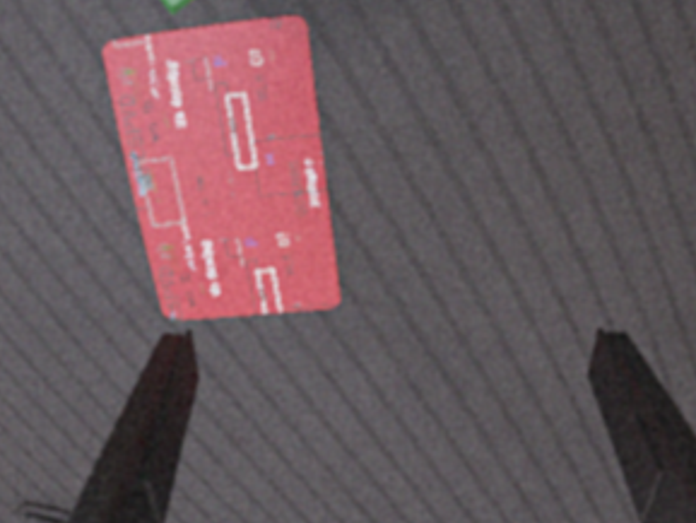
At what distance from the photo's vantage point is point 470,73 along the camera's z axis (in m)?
0.19

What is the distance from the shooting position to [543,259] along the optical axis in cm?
21.3

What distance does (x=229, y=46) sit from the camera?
0.18m

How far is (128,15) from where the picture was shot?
18.0 cm

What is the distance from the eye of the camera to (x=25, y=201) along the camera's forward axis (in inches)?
8.11

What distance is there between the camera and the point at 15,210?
208 millimetres

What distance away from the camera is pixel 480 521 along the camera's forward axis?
26.7 centimetres

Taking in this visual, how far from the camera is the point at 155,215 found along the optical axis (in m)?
0.21
